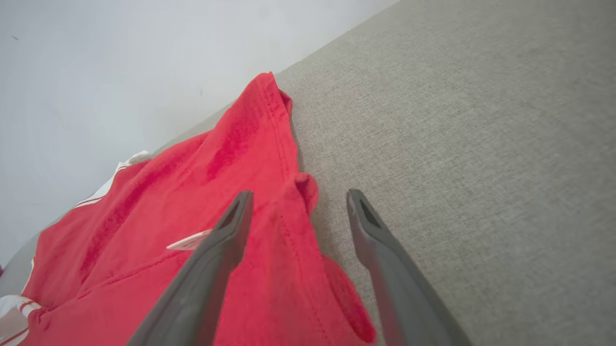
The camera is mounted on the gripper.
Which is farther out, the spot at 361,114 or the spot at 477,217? The spot at 361,114
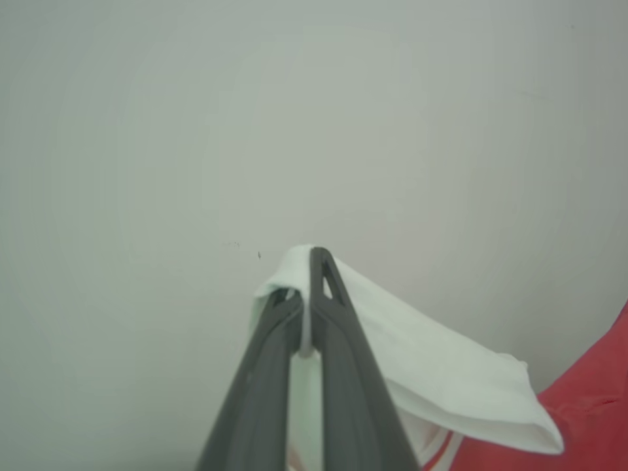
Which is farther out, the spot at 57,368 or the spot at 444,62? The spot at 444,62
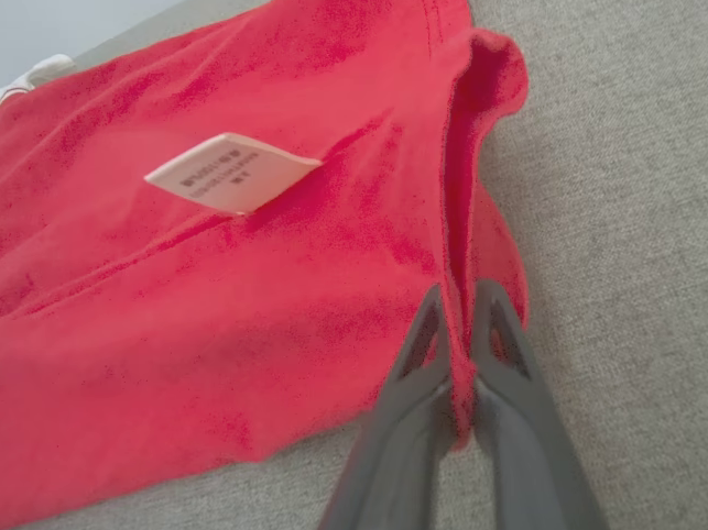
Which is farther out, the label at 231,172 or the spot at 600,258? The label at 231,172
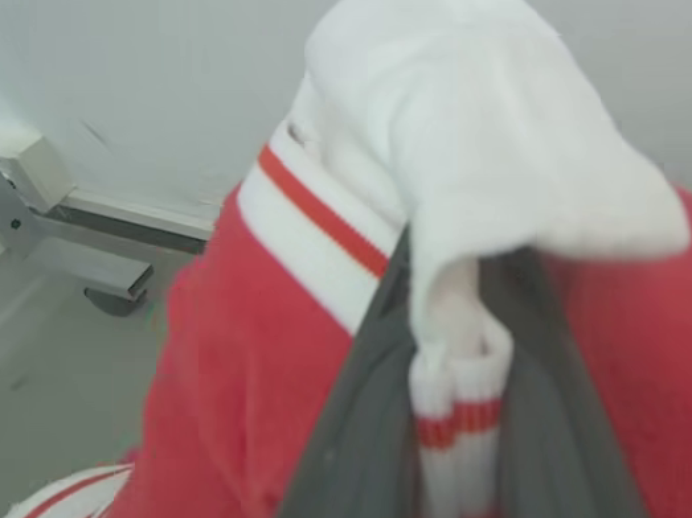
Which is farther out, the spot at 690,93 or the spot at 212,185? The spot at 212,185
